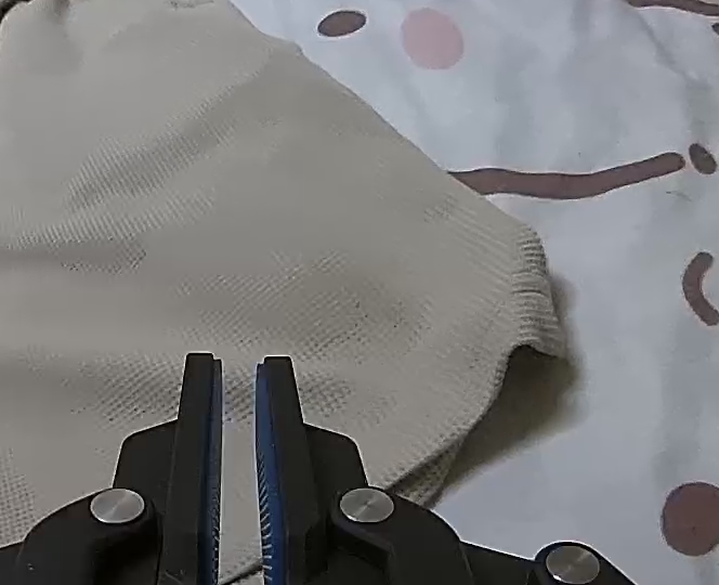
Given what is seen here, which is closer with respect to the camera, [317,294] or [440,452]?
[440,452]

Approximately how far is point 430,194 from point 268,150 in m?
0.069

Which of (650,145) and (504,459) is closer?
(504,459)

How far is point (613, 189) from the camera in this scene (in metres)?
0.219

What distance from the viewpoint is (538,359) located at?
186 mm

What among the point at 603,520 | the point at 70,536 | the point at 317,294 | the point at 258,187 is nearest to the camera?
the point at 70,536

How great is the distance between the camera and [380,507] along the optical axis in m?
0.088

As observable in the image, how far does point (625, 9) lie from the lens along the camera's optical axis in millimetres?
278

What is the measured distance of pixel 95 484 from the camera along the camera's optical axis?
0.185 m

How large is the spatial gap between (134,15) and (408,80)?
7.07 inches

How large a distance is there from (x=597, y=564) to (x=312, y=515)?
3.8 centimetres

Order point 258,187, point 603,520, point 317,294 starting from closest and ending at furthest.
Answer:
point 603,520 → point 317,294 → point 258,187

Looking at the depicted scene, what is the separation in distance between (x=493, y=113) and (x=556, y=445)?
13.9cm

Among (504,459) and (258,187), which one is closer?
(504,459)

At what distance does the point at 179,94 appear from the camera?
0.927 feet

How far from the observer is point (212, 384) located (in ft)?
0.367

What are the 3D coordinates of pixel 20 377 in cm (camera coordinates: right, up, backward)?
(-11.6, -3.3, -21.1)

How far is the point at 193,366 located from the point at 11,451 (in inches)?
4.87

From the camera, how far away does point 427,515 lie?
3.44 inches

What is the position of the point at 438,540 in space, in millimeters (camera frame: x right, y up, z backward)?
(11, -32, -82)

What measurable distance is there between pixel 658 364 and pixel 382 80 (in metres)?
0.170

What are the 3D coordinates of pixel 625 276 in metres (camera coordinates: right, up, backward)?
(0.083, 0.003, -0.196)

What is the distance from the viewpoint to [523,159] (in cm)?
23.7
